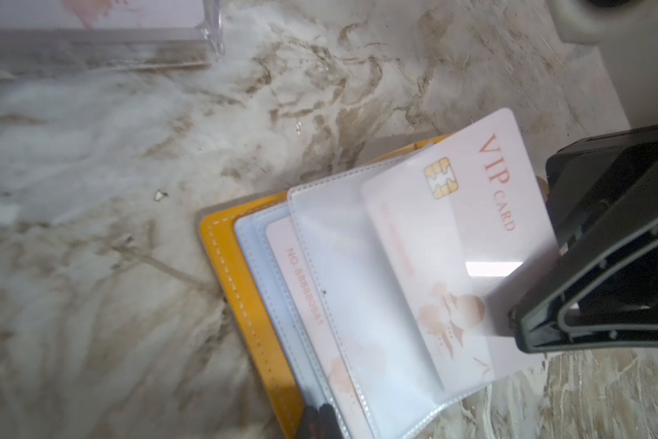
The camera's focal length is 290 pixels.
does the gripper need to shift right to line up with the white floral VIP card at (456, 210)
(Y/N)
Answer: Y
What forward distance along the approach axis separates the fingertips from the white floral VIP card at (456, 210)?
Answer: That'd be 3.3 centimetres.
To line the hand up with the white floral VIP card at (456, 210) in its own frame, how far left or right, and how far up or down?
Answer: Move the gripper 4.9 centimetres right and 5.8 centimetres up.
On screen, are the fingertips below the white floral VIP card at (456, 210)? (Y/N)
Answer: Y.
